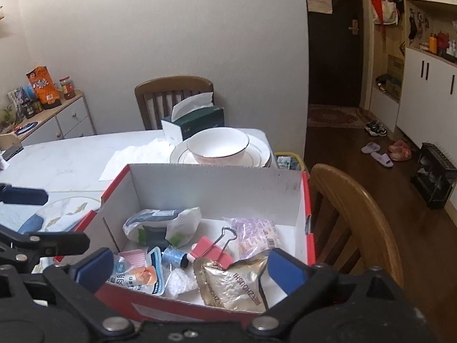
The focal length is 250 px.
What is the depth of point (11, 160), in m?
0.816
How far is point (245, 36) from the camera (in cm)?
107.0
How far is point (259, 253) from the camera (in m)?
0.297
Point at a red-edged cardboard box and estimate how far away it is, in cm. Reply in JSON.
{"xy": [275, 196], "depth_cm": 36.4}
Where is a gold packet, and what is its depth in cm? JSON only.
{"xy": [234, 288], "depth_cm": 26.9}
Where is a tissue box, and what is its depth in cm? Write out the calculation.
Pixel: (201, 119)
Edges: (164, 133), (224, 117)
Size in pixels = √((224 − 164)² + (133 − 117)²) = 62 px
True size ≈ 16.4 cm
Distance = focal length × true size ÷ size in pixels = 250 × 16.4 ÷ 62 = 66.1 cm
